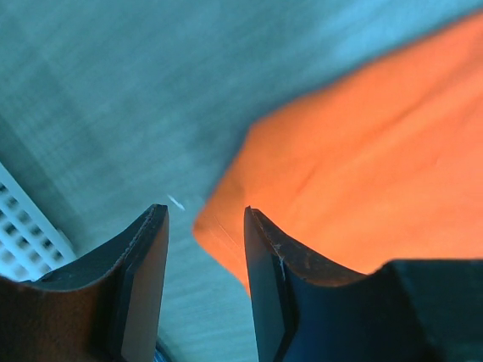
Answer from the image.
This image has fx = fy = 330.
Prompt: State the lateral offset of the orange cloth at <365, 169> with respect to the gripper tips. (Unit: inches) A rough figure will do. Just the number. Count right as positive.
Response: +3

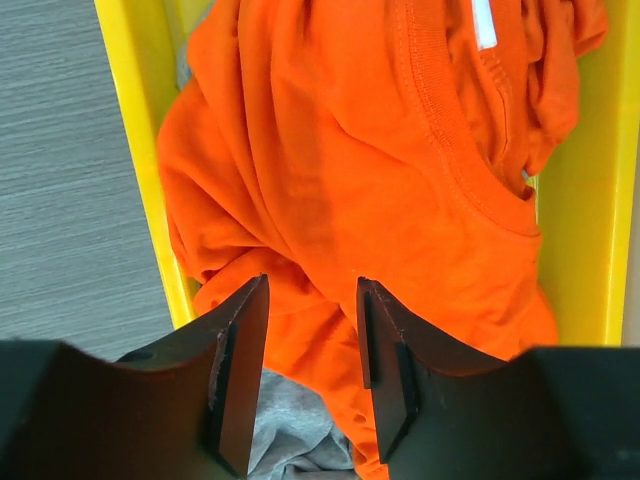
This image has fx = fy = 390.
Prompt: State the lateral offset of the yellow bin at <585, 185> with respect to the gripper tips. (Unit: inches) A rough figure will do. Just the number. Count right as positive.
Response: +6

